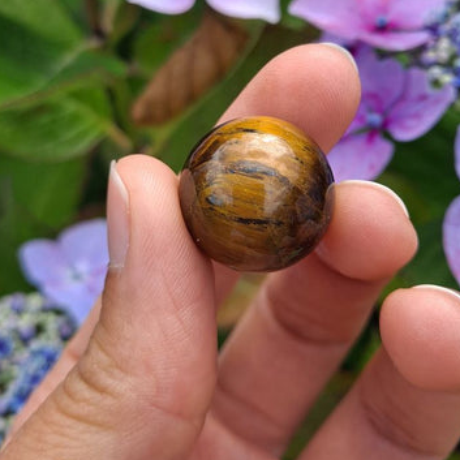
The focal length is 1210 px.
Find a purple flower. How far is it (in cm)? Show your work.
Pixel: (370, 11)
Endpoints: (291, 3), (435, 16)
Size in pixels = √((435 - 291)² + (16 - 3)²) = 145 px
Actual size ≈ 3.7 cm
Distance = focal length · actual size / size in pixels = 1210 · 3.7 / 145 = 30.9 cm
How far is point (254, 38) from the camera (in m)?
0.34
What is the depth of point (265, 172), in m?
0.25
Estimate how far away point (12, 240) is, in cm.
36.3
